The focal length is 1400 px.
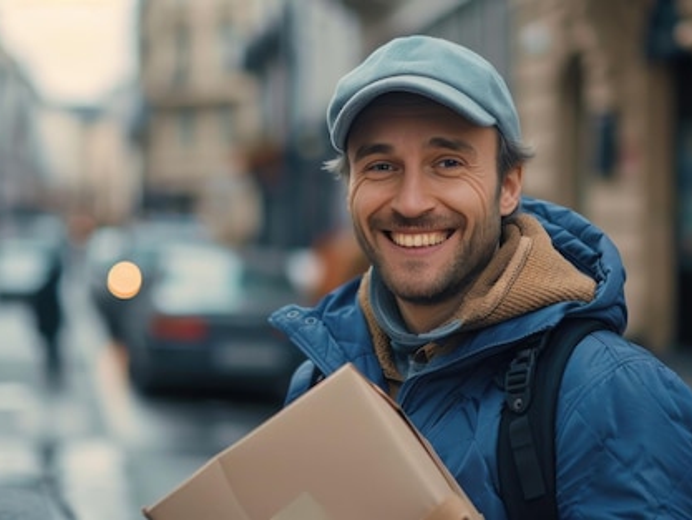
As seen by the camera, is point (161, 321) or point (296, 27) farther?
point (296, 27)

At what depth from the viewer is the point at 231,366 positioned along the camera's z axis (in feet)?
43.2

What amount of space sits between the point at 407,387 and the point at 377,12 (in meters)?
26.6

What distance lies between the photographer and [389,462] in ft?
5.81

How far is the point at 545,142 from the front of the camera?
17.4m

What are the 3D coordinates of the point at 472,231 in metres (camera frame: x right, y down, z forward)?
(0.19, -0.04, 2.06)

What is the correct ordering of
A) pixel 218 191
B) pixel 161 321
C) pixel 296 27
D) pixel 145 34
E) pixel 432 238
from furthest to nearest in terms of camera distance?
1. pixel 145 34
2. pixel 218 191
3. pixel 296 27
4. pixel 161 321
5. pixel 432 238

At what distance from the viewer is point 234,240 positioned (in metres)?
54.4

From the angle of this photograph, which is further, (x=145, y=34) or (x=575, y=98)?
(x=145, y=34)

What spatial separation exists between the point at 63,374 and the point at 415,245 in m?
14.4

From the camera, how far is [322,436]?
1827 mm

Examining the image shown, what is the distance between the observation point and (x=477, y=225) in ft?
6.76

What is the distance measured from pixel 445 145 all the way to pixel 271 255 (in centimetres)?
1300

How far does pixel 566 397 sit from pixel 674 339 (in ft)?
44.5

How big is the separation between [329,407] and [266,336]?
1143 cm

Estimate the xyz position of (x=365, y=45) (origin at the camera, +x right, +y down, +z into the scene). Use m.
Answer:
(0.40, -4.33, 28.27)

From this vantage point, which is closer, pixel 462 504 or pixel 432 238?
pixel 462 504

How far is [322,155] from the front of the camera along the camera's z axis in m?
36.7

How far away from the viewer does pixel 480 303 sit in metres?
2.00

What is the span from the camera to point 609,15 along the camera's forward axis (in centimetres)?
1500

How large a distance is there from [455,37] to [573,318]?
21134 millimetres

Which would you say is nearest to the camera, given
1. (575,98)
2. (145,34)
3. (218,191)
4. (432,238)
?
(432,238)

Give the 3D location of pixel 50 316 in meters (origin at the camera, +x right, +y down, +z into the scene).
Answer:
(-3.46, 0.66, 16.25)
